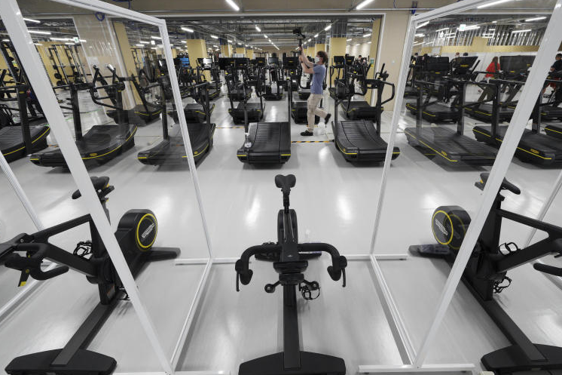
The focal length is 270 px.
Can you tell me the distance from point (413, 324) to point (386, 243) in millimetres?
989

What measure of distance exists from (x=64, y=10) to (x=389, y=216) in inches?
430

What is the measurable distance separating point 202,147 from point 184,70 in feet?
17.5

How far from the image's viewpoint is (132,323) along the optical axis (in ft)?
7.33

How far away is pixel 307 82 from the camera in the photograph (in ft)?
36.8

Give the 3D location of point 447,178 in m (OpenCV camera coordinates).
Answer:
(2.88, -0.16, 4.50)

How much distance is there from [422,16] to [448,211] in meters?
1.70

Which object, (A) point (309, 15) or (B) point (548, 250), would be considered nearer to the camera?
(B) point (548, 250)

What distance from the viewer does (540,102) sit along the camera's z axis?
208 inches

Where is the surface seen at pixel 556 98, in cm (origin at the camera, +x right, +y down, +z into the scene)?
(722, -233, 671)

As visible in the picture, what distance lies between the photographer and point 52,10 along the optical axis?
8218 mm

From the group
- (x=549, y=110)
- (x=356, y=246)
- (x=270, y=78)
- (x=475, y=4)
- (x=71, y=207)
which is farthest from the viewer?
(x=270, y=78)

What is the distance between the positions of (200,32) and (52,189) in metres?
15.5

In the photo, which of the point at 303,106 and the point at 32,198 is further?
the point at 303,106

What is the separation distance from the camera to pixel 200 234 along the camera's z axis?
3292 millimetres

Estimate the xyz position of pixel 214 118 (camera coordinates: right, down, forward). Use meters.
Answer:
(-2.16, -2.26, 8.88)

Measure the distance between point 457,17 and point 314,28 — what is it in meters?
11.9

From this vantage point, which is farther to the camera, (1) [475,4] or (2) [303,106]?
(2) [303,106]

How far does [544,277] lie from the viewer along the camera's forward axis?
2.49 meters

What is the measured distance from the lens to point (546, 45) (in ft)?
2.94

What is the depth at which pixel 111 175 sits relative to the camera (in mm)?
4920

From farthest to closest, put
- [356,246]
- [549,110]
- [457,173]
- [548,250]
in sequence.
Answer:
[549,110] → [457,173] → [356,246] → [548,250]

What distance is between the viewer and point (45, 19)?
8559 millimetres
